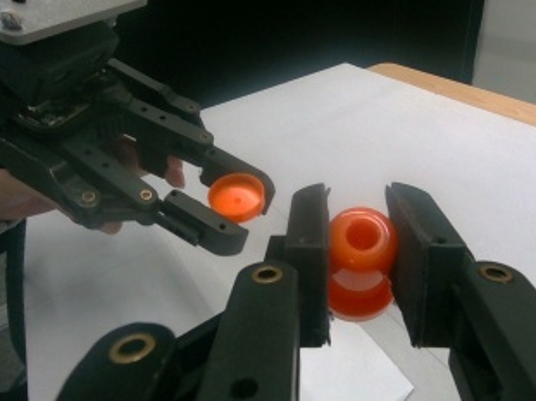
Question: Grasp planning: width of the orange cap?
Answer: 1.1 inches.

